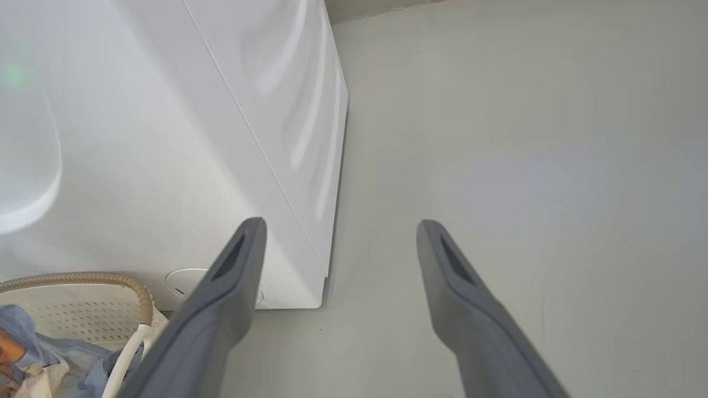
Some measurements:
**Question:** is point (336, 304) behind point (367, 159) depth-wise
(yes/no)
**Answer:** No.

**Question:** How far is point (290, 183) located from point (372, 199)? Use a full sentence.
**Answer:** The distance from point (290, 183) to point (372, 199) is 19.8cm.

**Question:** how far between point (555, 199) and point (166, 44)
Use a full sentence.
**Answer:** In the real scene, point (555, 199) and point (166, 44) are separated by 46.2cm, point to point.

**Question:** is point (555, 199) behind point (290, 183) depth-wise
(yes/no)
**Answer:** Yes.

